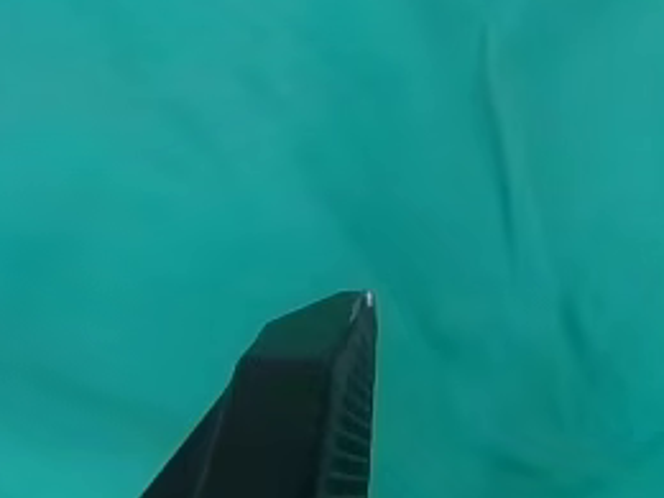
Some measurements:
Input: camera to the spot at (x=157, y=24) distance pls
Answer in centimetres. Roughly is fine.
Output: 22 centimeters
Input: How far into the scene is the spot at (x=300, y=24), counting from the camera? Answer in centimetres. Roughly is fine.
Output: 21 centimeters
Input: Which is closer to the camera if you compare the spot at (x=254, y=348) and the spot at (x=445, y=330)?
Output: The spot at (x=254, y=348)
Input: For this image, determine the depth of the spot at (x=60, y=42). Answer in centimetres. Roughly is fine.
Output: 22 centimeters
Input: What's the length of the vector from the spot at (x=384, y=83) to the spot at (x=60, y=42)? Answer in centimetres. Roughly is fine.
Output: 7 centimeters
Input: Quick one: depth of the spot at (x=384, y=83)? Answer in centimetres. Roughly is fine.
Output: 20 centimeters
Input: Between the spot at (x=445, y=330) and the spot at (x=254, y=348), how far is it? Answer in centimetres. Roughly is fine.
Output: 9 centimeters
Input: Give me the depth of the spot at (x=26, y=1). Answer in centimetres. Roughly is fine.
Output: 23 centimeters
